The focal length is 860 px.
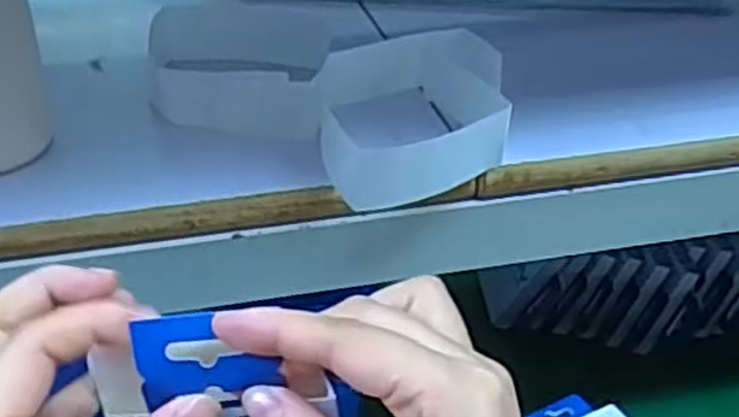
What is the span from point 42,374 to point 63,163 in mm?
161

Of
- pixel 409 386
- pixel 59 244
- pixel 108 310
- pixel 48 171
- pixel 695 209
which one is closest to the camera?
pixel 409 386

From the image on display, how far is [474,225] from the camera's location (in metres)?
0.442

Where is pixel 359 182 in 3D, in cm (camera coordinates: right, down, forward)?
(-0.5, -1.0, 35.3)

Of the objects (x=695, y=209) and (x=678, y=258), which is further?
(x=678, y=258)

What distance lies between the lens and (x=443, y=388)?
0.235m

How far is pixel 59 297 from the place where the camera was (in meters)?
0.274

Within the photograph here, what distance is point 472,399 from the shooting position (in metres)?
0.235

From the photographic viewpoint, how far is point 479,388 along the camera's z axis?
23.7 centimetres

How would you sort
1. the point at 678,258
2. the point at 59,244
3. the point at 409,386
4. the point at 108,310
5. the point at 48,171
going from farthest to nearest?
the point at 678,258 > the point at 48,171 > the point at 59,244 > the point at 108,310 > the point at 409,386

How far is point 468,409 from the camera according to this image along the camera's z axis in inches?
9.17

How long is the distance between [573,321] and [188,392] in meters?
0.412

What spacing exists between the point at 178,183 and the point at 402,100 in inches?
4.74

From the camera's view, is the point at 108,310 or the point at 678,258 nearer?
the point at 108,310

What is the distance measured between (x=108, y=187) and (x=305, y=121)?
3.72 inches

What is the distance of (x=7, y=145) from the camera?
0.375 m

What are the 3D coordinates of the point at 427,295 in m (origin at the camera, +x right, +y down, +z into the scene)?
(0.019, 0.029, 0.285)

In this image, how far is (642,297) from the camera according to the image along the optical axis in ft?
1.984

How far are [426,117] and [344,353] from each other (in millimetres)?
207

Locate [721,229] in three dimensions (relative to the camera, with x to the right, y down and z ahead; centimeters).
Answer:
(17.5, 1.2, 44.5)

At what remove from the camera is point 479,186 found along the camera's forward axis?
388mm

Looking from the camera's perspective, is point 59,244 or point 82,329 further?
point 59,244

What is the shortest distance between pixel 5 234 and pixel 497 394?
212mm
